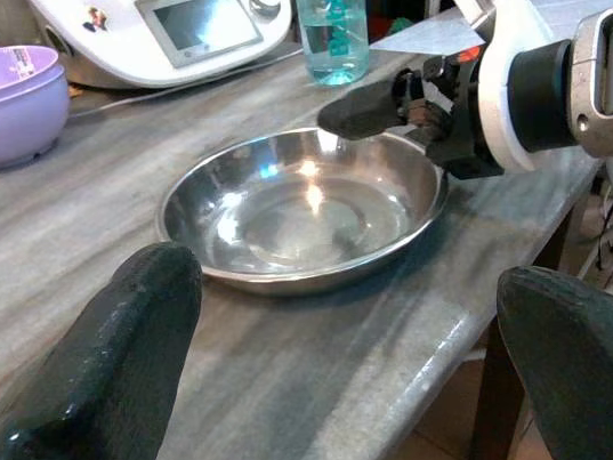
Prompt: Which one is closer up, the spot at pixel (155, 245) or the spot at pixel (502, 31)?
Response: spot at pixel (155, 245)

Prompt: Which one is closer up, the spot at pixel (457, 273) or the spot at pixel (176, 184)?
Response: spot at pixel (457, 273)

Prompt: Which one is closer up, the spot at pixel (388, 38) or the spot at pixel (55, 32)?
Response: spot at pixel (55, 32)

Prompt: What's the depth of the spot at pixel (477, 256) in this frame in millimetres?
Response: 242

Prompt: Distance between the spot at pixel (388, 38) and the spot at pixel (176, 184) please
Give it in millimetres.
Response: 434

